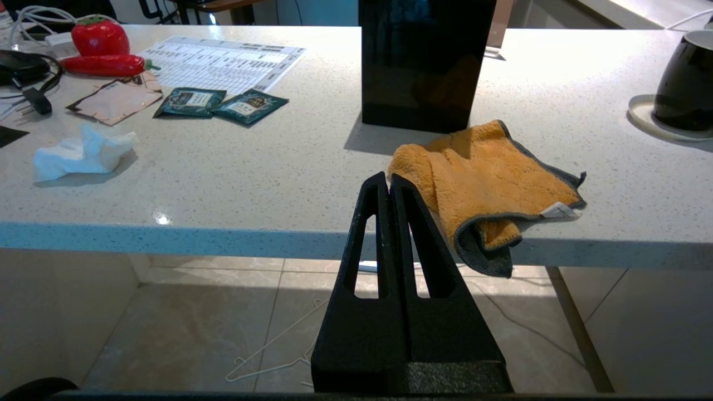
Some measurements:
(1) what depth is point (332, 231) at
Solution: around 33 centimetres
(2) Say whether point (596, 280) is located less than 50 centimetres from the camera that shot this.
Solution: no
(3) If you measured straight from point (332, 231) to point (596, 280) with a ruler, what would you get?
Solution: around 109 centimetres
